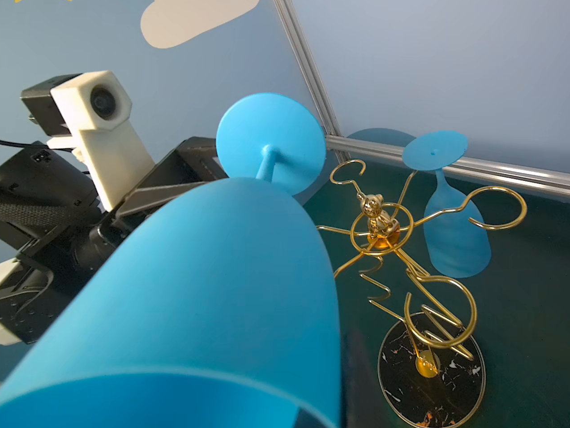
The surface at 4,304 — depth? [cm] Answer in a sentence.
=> In camera coordinates, the surface at 4,304 has a depth of 30.8 centimeters.
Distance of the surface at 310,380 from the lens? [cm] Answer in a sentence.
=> The z-distance from the camera to the surface at 310,380 is 6.5 centimeters.
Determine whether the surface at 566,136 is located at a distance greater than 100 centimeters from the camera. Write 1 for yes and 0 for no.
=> 0
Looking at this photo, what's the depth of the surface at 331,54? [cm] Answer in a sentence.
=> Measured from the camera, the surface at 331,54 is 75.9 centimeters away.
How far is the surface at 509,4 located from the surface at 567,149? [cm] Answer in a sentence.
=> The vector from the surface at 509,4 to the surface at 567,149 has a length of 26.5 centimeters.
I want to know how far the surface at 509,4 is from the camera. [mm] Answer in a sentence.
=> From the viewpoint of this photo, the surface at 509,4 is 388 millimeters away.
